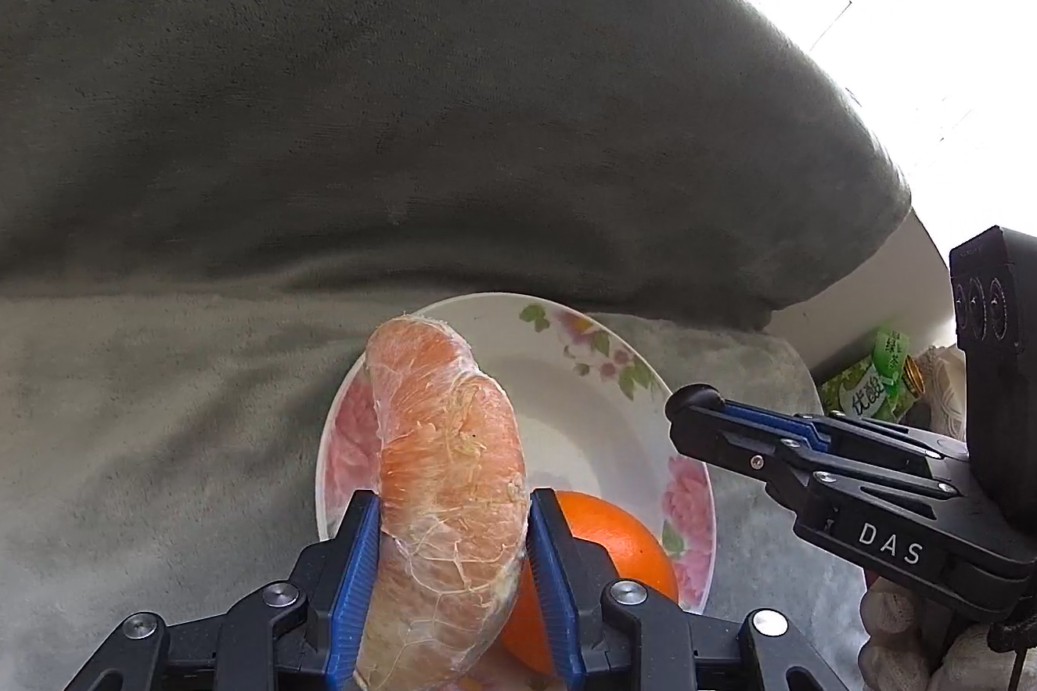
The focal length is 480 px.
Checking: how far is the peeled pomelo segment at 452,460 from the white flowered plate at 587,400? Reply in plain English.
Approximately 12.6 centimeters.
will need to grip the peeled pomelo segment at 452,460, how wide is it
Reply in plain English.
About 3.4 centimeters.
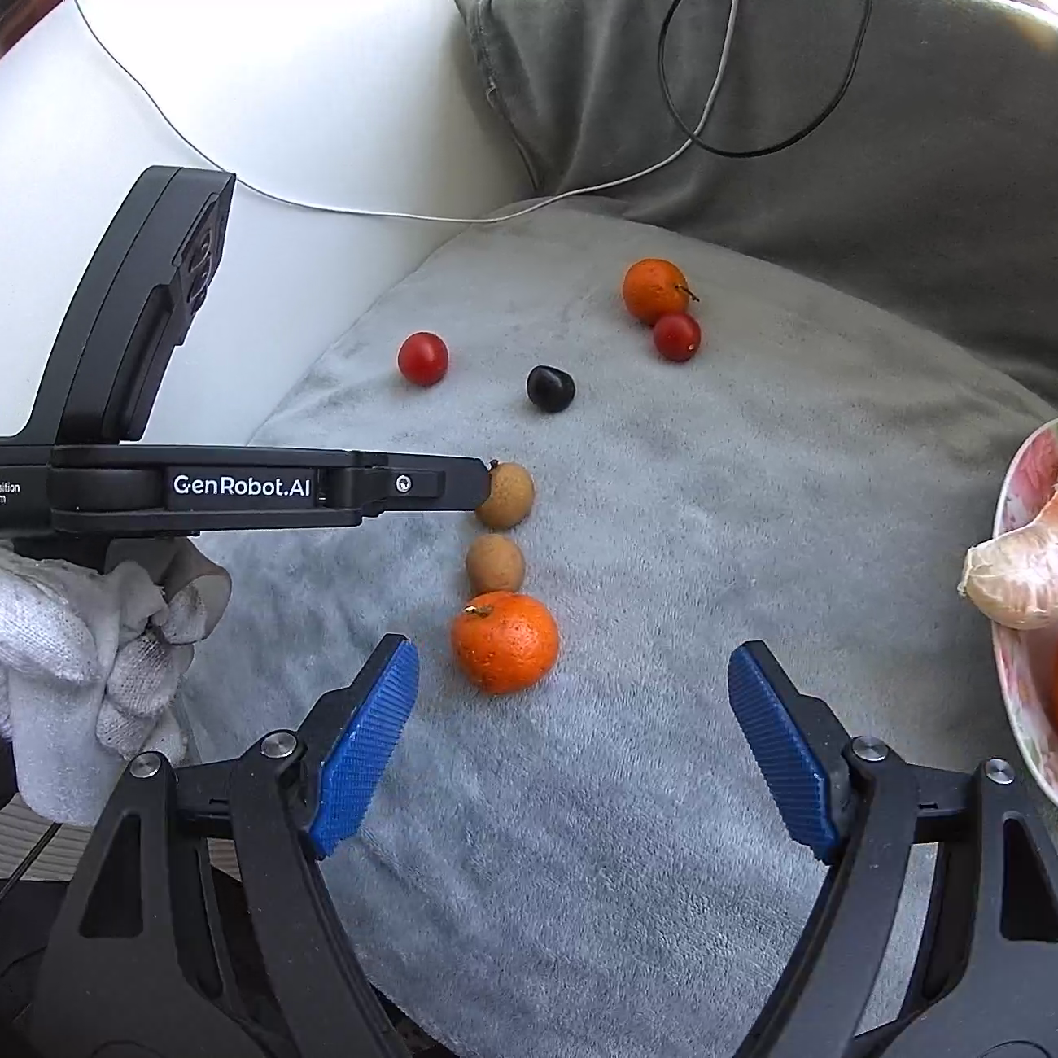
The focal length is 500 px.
Checking: how far is the dark cherry at 550,387 from the orange at 505,633? Reply in plain English.
Approximately 12.5 centimeters.
will need to grip the orange at 505,633, how wide is it
Reply in plain English.
About 3.9 centimeters.
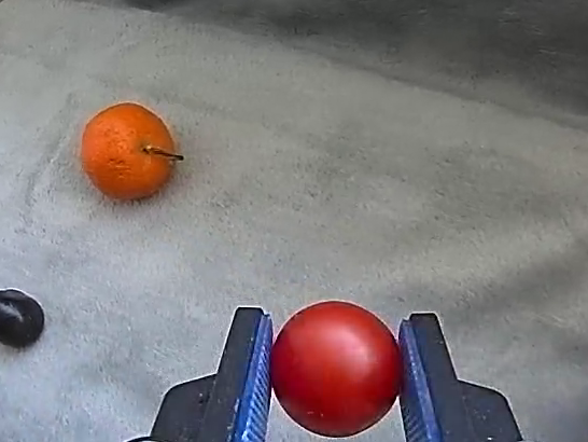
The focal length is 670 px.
will need to grip the small red tomato at 337,356, how wide is it
Reply in plain English.
About 2.4 centimeters.
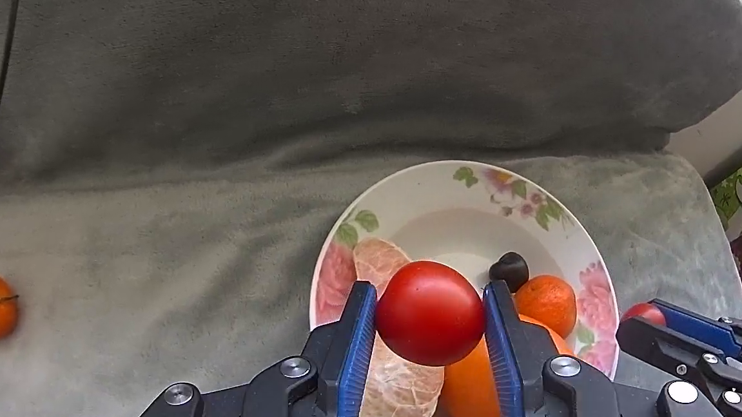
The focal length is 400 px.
will need to grip the round red tomato at 429,309, how wide is it
Reply in plain English.
About 2.9 centimeters.
